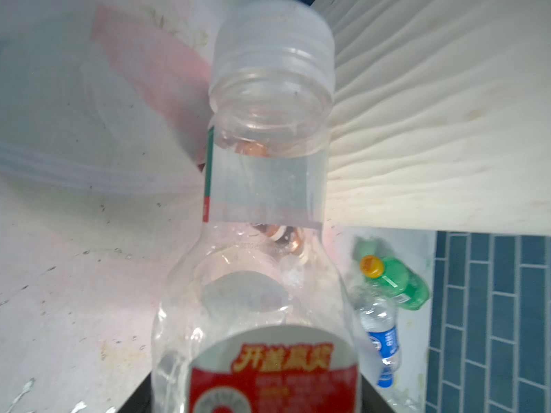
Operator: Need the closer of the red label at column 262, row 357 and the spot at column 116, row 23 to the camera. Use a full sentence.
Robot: Of the red label at column 262, row 357 and the spot at column 116, row 23, nearest the camera position is the red label at column 262, row 357.
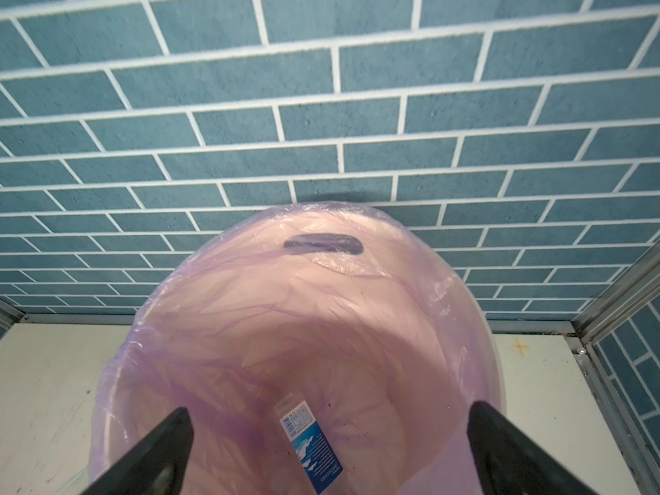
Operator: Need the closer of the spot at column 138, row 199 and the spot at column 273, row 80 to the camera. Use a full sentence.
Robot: Of the spot at column 138, row 199 and the spot at column 273, row 80, nearest the camera position is the spot at column 273, row 80.
